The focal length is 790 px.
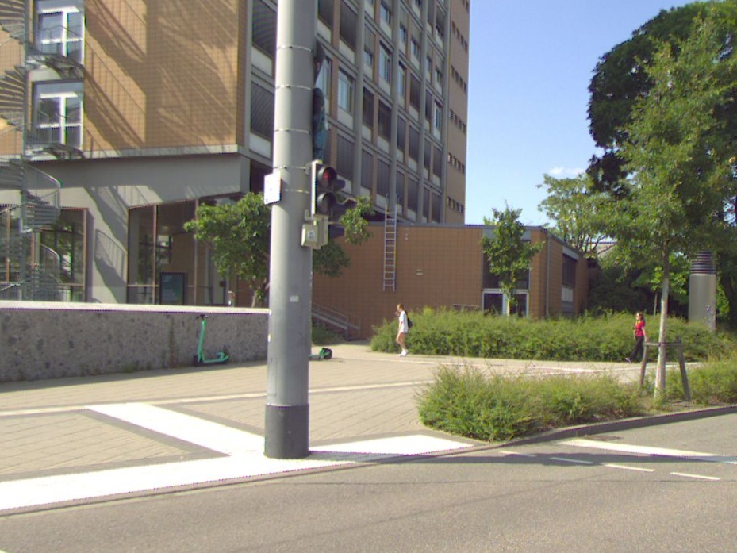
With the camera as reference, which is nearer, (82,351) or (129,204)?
(82,351)

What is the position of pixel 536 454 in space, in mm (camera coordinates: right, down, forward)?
(1958, 1982, 8951)

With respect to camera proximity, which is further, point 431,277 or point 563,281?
point 563,281

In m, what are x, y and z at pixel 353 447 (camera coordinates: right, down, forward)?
(-0.17, 1.93, 9.13)

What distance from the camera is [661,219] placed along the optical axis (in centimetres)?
1344

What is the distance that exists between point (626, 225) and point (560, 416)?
3.99 m

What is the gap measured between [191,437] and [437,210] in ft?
186

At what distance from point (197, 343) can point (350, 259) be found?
1747cm

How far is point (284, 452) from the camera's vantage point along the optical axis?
8.52 m

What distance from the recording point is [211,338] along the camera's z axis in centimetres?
1888

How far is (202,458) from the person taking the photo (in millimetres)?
8364

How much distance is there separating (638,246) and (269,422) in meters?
8.83

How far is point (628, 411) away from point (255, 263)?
21298 millimetres

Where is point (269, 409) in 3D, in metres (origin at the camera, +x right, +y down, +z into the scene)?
(-1.09, 1.42, 8.66)

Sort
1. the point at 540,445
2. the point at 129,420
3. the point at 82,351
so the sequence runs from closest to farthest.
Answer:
the point at 540,445
the point at 129,420
the point at 82,351

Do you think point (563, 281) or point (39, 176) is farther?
point (563, 281)

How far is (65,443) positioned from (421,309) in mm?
26285

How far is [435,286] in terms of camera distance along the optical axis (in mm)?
34460

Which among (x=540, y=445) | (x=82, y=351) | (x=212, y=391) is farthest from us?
(x=82, y=351)

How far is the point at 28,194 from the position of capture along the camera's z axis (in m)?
34.4

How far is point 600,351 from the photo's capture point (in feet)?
82.8

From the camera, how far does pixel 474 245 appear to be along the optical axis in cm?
3413

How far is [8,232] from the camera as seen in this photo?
36.7 m
